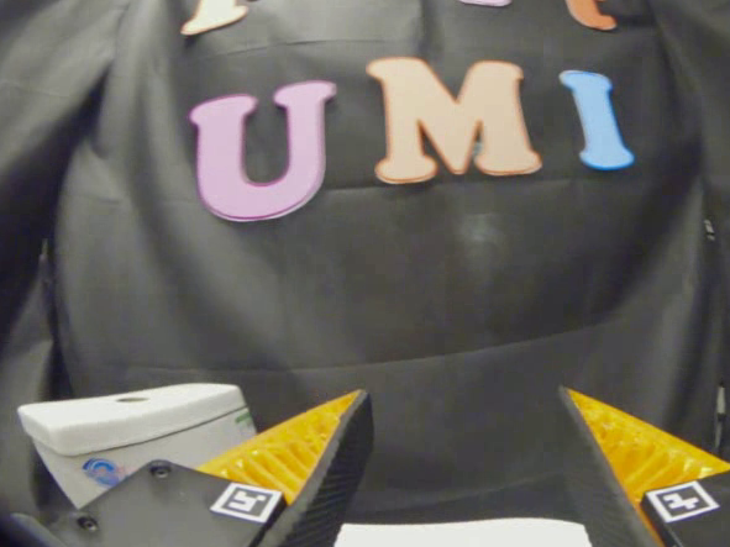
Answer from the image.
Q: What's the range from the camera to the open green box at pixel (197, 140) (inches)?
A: I don't see the open green box anywhere in the frame.
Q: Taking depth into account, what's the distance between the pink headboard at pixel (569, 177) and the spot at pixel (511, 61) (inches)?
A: I can't answer that: there isn't a pink headboard in the photo.
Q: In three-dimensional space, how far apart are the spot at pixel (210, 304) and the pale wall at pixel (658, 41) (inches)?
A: I'd need a view that shows the pale wall, and this one doesn't.
